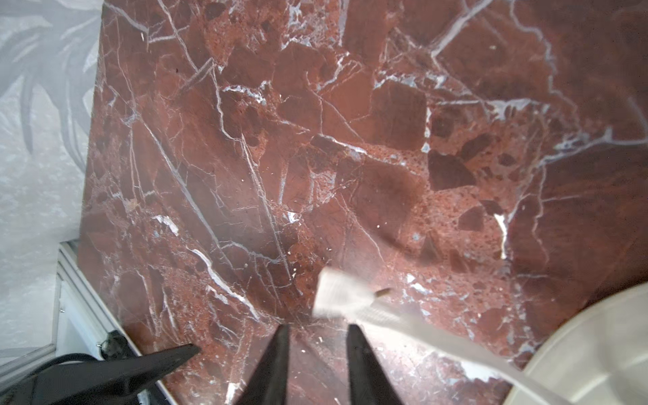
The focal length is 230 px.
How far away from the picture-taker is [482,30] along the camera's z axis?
0.136m

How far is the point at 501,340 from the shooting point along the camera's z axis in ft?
0.493

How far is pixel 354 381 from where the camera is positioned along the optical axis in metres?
0.076

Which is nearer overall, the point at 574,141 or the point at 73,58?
the point at 574,141

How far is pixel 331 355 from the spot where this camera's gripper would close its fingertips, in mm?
141

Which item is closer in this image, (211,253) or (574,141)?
(574,141)

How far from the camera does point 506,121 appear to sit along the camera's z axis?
136 millimetres

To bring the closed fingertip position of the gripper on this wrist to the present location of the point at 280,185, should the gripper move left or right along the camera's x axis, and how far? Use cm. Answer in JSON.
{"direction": "left", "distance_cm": 3.1}

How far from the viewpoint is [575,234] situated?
0.129 meters

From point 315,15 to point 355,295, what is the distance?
21.4cm

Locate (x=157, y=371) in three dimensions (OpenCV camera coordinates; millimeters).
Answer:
(-118, 117, 171)

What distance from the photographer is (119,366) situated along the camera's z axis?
147mm

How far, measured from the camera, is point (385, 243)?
0.578ft

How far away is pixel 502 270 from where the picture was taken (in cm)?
14.6

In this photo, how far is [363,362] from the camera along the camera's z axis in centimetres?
7.1

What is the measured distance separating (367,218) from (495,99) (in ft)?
0.349

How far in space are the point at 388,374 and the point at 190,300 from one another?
0.805 ft

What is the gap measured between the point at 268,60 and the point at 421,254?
0.198 metres

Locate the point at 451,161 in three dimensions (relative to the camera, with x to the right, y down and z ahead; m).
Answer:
(0.090, -0.026, 0.151)

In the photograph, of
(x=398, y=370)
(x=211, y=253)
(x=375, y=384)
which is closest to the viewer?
(x=375, y=384)

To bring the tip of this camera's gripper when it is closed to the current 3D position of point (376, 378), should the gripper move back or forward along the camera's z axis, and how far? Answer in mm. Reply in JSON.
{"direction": "back", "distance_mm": 29}

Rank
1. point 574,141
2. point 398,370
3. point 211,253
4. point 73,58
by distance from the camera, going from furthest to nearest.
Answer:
1. point 73,58
2. point 211,253
3. point 398,370
4. point 574,141

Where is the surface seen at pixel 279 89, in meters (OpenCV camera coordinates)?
(-0.032, -0.095, 0.201)

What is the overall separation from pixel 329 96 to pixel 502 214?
14.2cm

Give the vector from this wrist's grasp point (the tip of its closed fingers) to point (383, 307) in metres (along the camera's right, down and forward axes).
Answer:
(0.055, 0.027, 0.088)

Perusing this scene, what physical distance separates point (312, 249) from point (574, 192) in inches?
6.81

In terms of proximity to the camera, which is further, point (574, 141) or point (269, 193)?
point (269, 193)
